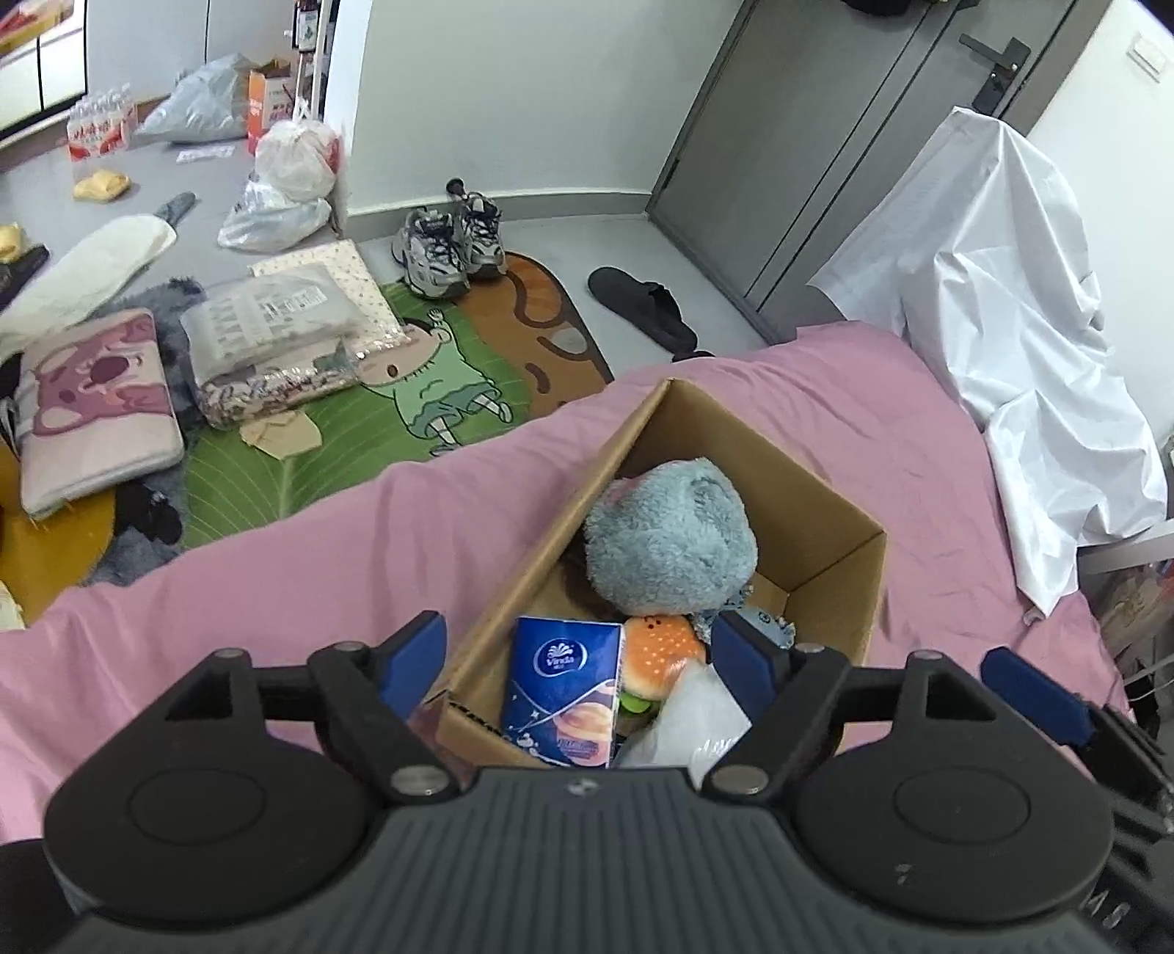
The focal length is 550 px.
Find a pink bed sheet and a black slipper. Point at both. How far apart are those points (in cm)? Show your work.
Pink bed sheet: pixel (294, 557), depth ~ 26.2 cm
Black slipper: pixel (645, 304), depth ~ 114.5 cm
Gap across the image ~ 53.2 cm
Depth gap = 114.5 - 26.2 = 88.3 cm
Distance = sqrt(gap across the image**2 + depth gap**2) = sqrt(53.2**2 + 88.3**2) = 103.1 cm
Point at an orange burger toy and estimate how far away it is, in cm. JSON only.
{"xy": [660, 650], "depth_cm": 26.6}
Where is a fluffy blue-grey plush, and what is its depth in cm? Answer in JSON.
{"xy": [671, 540], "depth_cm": 24.7}
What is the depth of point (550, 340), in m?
1.067
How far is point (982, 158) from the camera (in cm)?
47.7
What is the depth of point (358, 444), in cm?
81.3
